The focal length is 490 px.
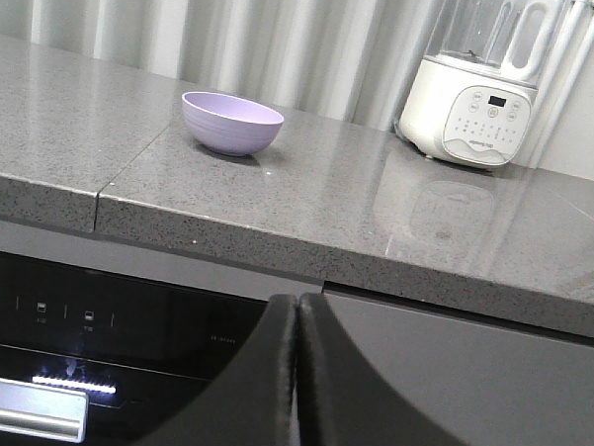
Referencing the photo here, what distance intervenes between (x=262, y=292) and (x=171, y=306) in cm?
9.7

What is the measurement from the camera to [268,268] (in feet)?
1.64

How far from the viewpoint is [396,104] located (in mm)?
1084

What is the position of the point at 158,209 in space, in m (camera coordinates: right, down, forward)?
(-0.129, -0.013, 0.461)

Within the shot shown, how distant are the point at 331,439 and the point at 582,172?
128.7 centimetres

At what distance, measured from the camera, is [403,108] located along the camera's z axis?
1.09m

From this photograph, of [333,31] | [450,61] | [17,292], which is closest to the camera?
[17,292]

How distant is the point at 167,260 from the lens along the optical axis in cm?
49.7

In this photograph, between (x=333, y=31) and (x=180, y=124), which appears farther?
(x=333, y=31)

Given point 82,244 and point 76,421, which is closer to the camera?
point 82,244

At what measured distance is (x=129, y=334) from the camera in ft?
1.77

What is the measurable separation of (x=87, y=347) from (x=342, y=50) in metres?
0.79

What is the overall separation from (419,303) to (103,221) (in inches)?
13.02

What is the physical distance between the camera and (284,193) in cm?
57.6

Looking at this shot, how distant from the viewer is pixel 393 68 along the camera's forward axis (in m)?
1.07

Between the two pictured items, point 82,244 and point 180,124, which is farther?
point 180,124

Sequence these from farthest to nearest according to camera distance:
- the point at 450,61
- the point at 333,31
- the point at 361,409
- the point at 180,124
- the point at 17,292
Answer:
the point at 333,31
the point at 450,61
the point at 180,124
the point at 17,292
the point at 361,409

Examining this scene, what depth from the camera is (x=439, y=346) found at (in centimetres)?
54.9

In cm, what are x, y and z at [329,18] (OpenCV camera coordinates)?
(6.9, -43.2, 103.0)

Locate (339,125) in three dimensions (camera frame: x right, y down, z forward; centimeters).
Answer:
(9.0, -20.7, 103.3)

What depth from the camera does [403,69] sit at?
3.472ft

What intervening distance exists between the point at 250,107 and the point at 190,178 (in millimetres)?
209

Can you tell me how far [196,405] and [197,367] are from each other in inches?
20.24
